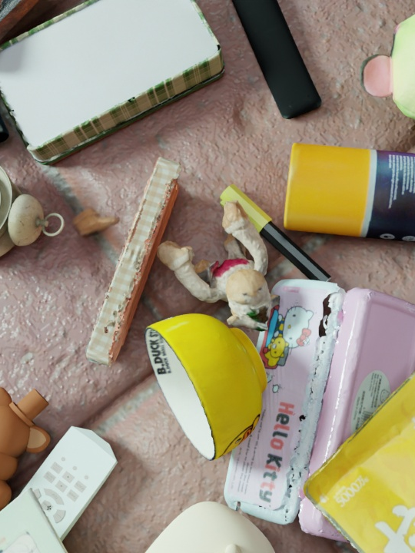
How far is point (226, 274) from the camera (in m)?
0.56
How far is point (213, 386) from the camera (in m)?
0.53
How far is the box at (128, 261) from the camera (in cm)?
61.1
